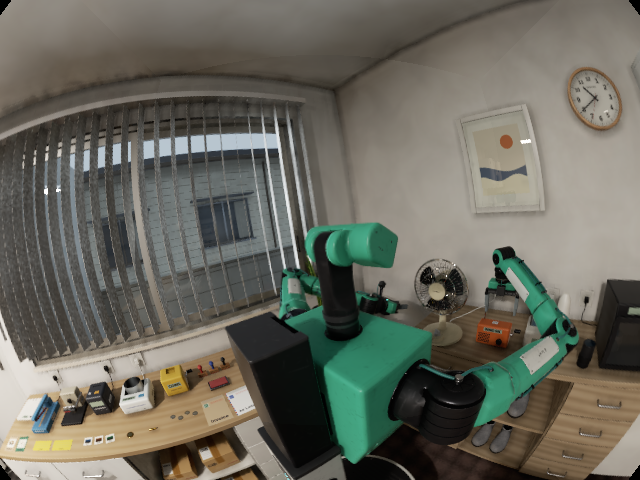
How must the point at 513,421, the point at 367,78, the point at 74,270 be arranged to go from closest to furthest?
the point at 513,421 < the point at 74,270 < the point at 367,78

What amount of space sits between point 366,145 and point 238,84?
3.287 ft

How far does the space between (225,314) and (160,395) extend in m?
0.638

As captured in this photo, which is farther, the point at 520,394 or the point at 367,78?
the point at 367,78

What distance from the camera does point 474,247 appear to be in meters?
1.118

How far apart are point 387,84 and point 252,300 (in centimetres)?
170.8

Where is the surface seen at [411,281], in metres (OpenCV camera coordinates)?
(0.631, 0.286, 1.526)

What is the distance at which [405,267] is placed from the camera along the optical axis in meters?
1.550

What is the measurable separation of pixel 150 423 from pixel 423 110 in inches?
83.10

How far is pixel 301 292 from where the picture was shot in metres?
0.881

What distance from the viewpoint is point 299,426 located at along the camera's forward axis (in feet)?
1.056

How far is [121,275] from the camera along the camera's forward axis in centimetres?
87.3

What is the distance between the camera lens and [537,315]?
429 millimetres

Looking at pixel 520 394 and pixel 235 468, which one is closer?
pixel 520 394

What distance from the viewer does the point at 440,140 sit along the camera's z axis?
114.6cm

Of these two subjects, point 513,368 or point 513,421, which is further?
point 513,421

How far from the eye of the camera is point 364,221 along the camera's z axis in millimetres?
1787

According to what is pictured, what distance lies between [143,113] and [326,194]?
4.396 ft

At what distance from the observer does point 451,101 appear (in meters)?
1.014

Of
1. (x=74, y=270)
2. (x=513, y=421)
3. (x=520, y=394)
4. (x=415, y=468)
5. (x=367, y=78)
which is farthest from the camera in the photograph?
(x=367, y=78)

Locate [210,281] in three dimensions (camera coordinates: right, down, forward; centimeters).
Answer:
(-60.0, 22.7, 118.3)

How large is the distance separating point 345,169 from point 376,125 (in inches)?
17.31

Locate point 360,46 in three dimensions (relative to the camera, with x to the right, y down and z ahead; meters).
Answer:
(0.252, -1.202, 1.103)
